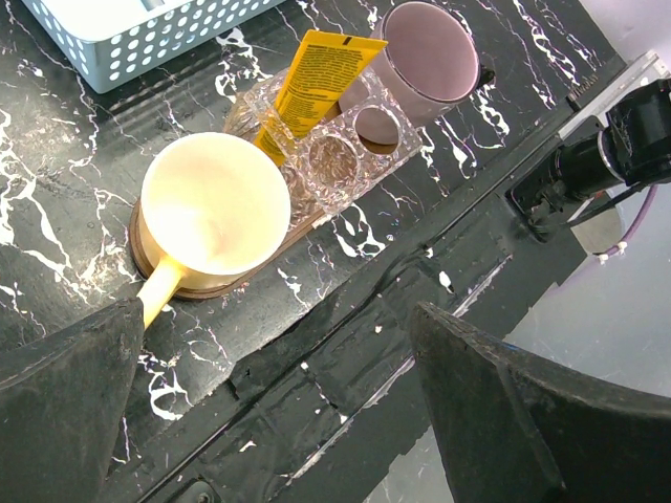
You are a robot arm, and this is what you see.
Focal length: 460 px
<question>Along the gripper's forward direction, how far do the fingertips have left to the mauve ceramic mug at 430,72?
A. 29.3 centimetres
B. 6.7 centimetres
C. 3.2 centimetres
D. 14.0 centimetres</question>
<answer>A</answer>
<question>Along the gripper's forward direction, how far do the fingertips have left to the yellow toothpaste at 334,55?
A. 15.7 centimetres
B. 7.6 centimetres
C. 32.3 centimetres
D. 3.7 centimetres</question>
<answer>A</answer>
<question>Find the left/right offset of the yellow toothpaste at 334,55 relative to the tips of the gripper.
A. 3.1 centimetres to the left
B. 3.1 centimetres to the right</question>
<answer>B</answer>
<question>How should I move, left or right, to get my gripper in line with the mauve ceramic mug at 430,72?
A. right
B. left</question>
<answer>A</answer>
